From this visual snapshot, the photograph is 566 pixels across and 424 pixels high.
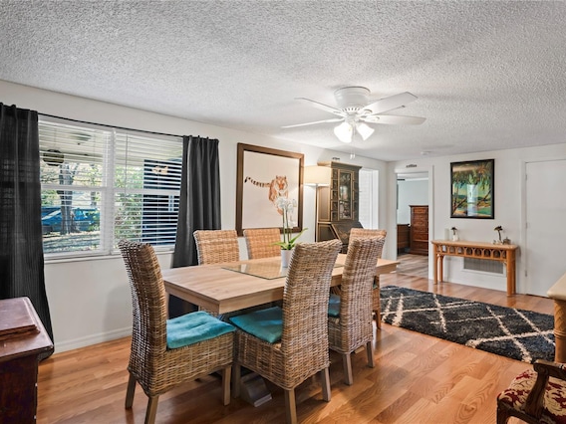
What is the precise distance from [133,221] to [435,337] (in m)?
3.38

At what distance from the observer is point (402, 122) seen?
9.20 ft

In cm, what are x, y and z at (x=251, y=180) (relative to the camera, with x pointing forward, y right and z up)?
(444, -42, 42)

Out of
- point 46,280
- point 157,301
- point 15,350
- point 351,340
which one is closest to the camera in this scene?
point 15,350

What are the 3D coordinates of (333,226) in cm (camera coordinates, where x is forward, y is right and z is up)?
(507, 78, -22)

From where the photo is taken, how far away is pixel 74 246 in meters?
3.22

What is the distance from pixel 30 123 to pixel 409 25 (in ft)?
9.89

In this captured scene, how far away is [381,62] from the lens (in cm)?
221

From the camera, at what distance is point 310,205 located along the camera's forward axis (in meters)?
5.29

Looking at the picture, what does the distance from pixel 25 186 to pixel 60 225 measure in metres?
0.47

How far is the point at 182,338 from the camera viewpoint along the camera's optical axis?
77.3 inches

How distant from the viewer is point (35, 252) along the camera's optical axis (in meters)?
2.85

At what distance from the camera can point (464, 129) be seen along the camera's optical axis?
13.3 ft

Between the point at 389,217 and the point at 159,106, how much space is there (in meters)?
5.04

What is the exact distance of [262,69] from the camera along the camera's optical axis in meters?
2.40

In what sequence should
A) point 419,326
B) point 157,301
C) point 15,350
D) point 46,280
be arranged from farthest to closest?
point 419,326, point 46,280, point 157,301, point 15,350

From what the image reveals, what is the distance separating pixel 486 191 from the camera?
5458 mm

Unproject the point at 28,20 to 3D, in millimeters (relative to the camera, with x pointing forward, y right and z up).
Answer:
(1859, -1402, 1058)

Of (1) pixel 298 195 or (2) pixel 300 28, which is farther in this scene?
(1) pixel 298 195

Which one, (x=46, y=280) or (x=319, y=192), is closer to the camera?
(x=46, y=280)

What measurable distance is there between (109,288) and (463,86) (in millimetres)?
3737

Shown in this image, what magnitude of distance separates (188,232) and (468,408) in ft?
9.76

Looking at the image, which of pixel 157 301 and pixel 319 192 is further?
pixel 319 192
